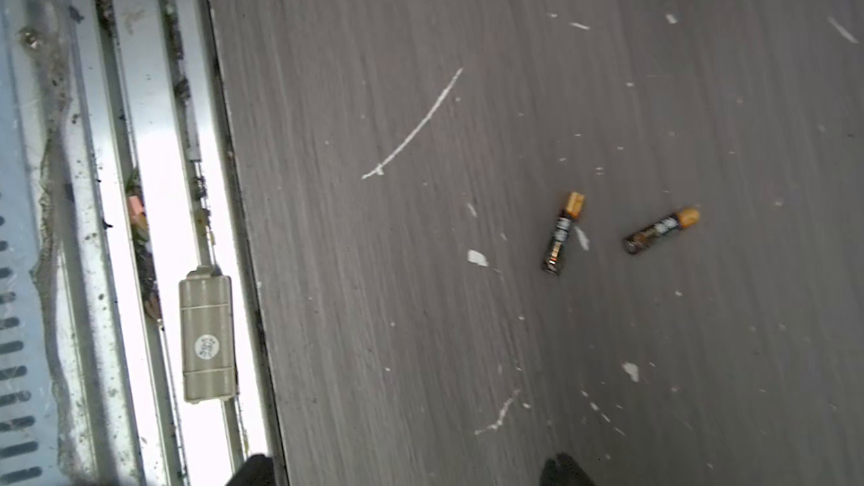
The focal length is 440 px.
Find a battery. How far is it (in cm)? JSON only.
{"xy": [676, 221], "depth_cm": 24.7}
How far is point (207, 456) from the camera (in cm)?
21.7
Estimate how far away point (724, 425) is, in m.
0.252
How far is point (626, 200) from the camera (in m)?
0.253
